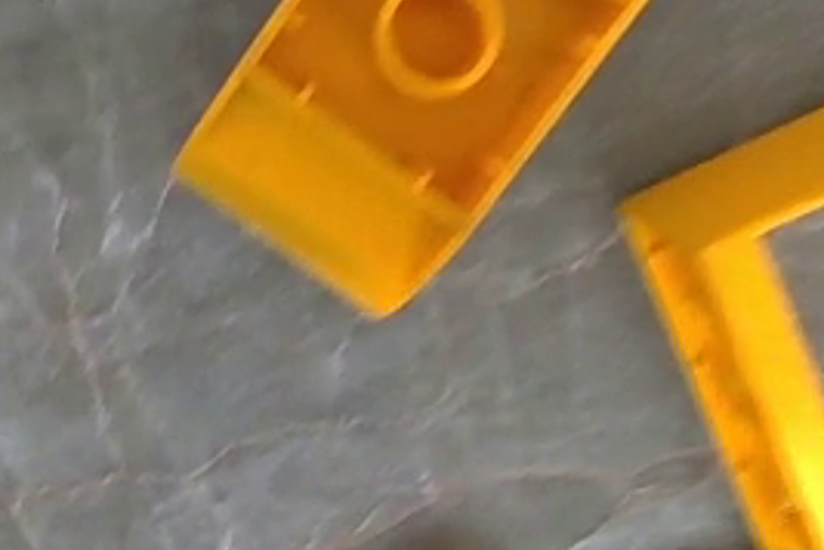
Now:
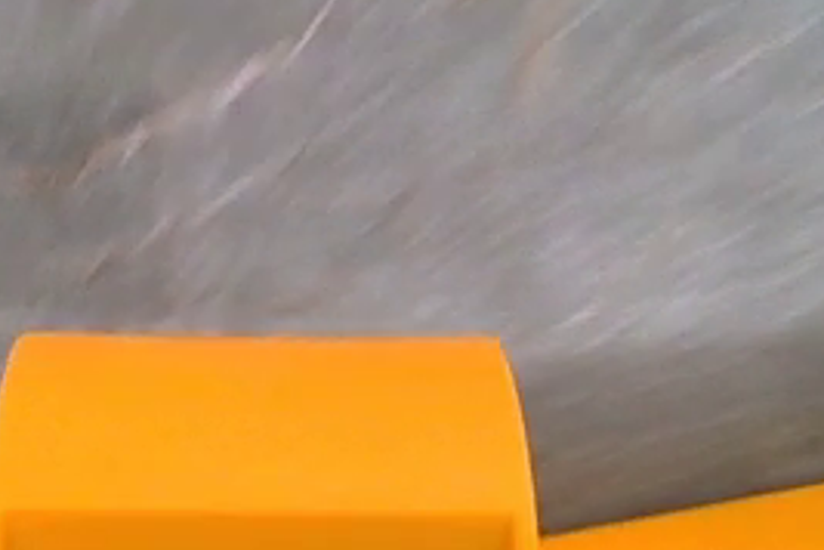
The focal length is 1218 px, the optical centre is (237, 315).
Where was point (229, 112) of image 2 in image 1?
out of view
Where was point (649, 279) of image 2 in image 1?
out of view
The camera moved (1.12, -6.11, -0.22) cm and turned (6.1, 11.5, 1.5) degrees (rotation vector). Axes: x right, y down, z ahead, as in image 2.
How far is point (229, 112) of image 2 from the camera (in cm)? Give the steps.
In image 1: out of view, so can't triangulate
Depth: about 15.5 cm
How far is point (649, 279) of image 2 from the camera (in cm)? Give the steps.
In image 1: out of view, so can't triangulate
Depth: about 16.7 cm
